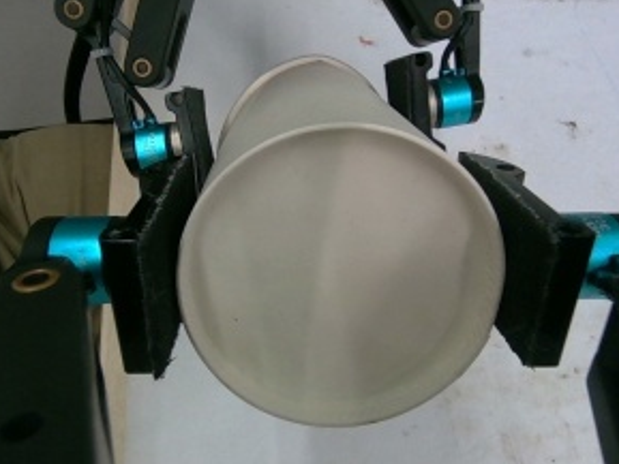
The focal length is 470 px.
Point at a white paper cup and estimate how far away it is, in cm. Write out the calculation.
Position in the image: (341, 257)
Edge pixels: (219, 378), (434, 145)
Size in the image = sqrt((434 - 219)^2 + (378 - 145)^2) = 317 px
Actual size: about 5.9 cm
Distance = focal length * actual size / size in the image = 470 * 5.9 / 317 = 8.7 cm
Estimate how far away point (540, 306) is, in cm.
8.0
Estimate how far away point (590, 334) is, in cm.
22.2
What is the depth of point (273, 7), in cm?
31.8
